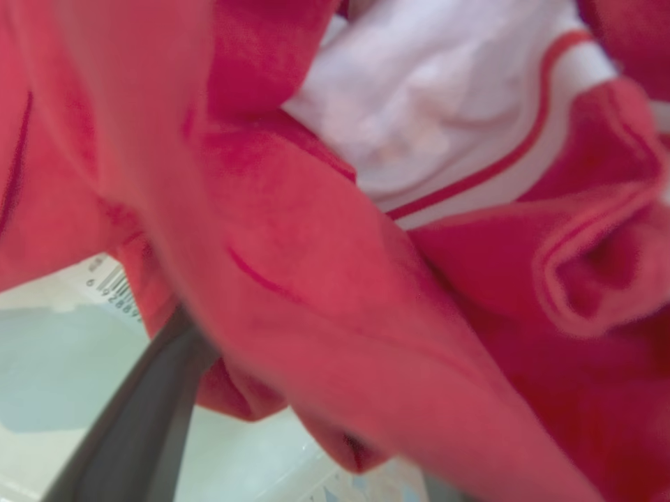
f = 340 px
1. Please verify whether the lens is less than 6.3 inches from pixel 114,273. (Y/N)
Y.
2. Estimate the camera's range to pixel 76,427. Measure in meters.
0.120 meters.
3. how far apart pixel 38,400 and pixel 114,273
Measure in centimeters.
Somewhere around 5.9 centimeters.
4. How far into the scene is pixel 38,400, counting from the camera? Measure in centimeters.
About 11.4 centimeters from the camera.
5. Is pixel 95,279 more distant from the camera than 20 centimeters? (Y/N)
N.
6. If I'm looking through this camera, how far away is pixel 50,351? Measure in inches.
4.3 inches.
